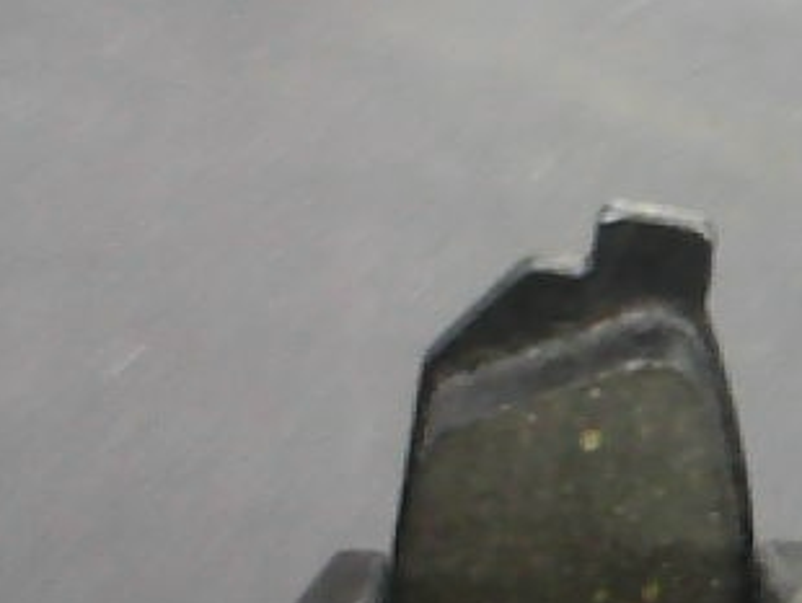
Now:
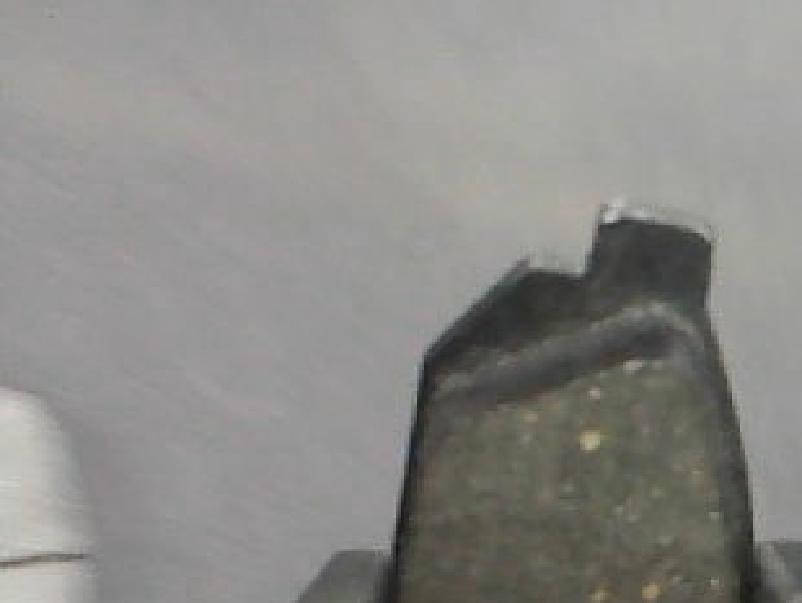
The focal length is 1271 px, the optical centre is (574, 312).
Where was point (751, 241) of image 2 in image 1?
out of view
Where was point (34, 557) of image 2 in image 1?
hidden
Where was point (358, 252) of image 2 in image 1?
out of view
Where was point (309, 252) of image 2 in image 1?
[781, 241]
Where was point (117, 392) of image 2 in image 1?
hidden
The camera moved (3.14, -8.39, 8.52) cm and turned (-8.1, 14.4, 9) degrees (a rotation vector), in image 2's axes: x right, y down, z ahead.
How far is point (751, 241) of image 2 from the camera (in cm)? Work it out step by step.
Same point in image 1: out of view, so can't triangulate
Depth: about 49.3 cm
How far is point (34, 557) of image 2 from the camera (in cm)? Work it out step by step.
Same point in image 1: hidden, so can't triangulate
Depth: about 32.9 cm
